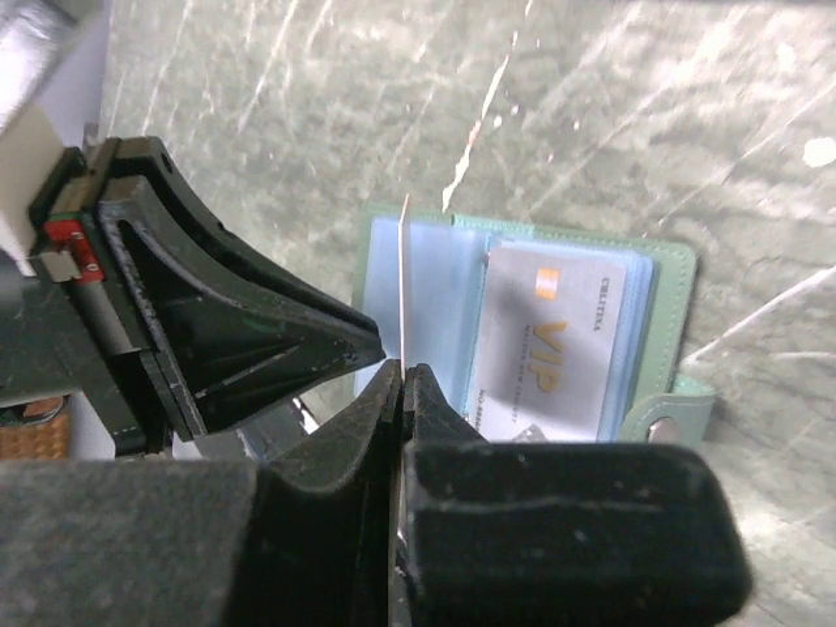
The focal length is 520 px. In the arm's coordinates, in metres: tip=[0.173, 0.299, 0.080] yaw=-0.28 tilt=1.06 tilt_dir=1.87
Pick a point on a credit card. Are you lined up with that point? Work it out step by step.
Credit card: pixel (550, 306)
Going straight down, the gripper lands at: (531, 348)
Gap right in the picture: about 0.007 m
Gap up in the picture: about 0.016 m
Picture right, in the arm's axes = (cos(yaw), sin(yaw)) = (cos(-0.28), sin(-0.28)) = (0.961, -0.276)
Picture up, in the arm's axes = (-sin(yaw), cos(yaw)) = (0.276, 0.961)
Move = gap right * picture right + gap up * picture up = 0.007 * (0.961, -0.276) + 0.016 * (0.276, 0.961) = (0.011, 0.013) m
Goal = tip + move = (0.173, 0.299) + (0.011, 0.013) = (0.184, 0.312) m
Distance to move = sqrt(0.011^2 + 0.013^2) = 0.017 m
Lined up (within 0.02 m)? 0.017 < 0.02, so yes
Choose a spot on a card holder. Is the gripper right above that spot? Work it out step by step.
Card holder: pixel (669, 410)
Going straight down, the gripper lands at: (531, 348)
Gap right in the picture: about 0.051 m
Gap up in the picture: about -0.014 m
Picture right, in the arm's axes = (cos(yaw), sin(yaw)) = (cos(-0.28), sin(-0.28)) = (0.961, -0.276)
Picture up, in the arm's axes = (-sin(yaw), cos(yaw)) = (0.276, 0.961)
Move = gap right * picture right + gap up * picture up = 0.051 * (0.961, -0.276) + (-0.014) * (0.276, 0.961) = (0.045, -0.028) m
Goal = tip + move = (0.173, 0.299) + (0.045, -0.028) = (0.218, 0.271) m
Distance to move = sqrt(0.045^2 + (-0.028)^2) = 0.053 m
Lined up (within 0.02 m)? 0.053 >= 0.02, so no
